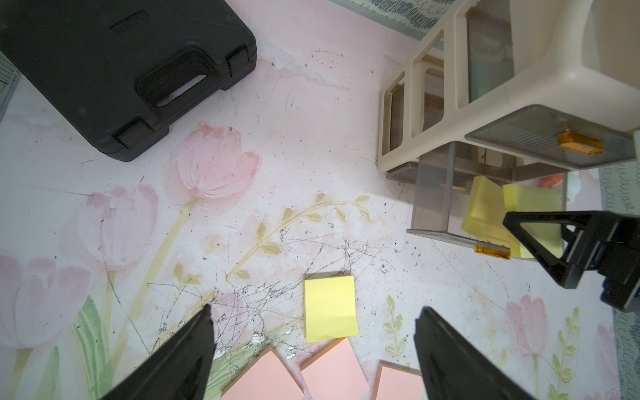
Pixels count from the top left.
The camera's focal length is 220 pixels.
Relative to where the jaws point in the wrist view, the black case @ (107, 56) is 105 mm up.
Distance from the fingertips to the yellow sticky note @ (330, 293): 249 mm.
The arm's lateral step to align the jaws with the black case @ (107, 56) is 232 mm left.
